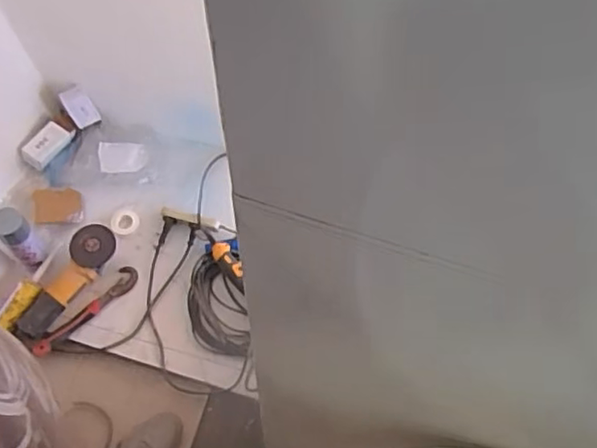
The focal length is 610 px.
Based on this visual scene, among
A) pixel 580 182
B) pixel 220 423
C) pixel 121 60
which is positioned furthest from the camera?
pixel 121 60

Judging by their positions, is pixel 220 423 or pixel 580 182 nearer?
pixel 580 182

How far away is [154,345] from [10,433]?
1.060 m

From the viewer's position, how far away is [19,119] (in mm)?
1497

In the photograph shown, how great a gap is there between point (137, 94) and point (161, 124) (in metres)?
0.094

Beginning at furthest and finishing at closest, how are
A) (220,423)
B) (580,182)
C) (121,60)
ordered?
1. (121,60)
2. (220,423)
3. (580,182)

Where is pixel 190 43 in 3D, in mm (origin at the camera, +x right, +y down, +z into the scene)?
(-249, -415, 1403)

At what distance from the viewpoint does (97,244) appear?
4.510 feet

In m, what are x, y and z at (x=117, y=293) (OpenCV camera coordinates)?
(-0.418, 0.160, 1.407)

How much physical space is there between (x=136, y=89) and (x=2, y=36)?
1.019 feet

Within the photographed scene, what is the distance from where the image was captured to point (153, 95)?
150.4cm

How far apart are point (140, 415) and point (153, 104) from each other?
74.0 centimetres

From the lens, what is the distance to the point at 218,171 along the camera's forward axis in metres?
1.496

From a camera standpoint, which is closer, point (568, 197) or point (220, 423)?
point (568, 197)

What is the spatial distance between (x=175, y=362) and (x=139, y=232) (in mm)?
323

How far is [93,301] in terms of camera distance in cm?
138.2

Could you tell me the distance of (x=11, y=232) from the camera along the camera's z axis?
1257 mm

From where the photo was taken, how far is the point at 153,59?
1.439 meters

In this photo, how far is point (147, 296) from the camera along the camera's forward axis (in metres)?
1.406

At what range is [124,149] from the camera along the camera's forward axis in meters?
1.533

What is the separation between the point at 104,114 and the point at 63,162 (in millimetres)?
158

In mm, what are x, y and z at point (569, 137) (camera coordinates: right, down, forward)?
(205, -65, 460)

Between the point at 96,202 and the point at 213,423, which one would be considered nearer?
the point at 213,423
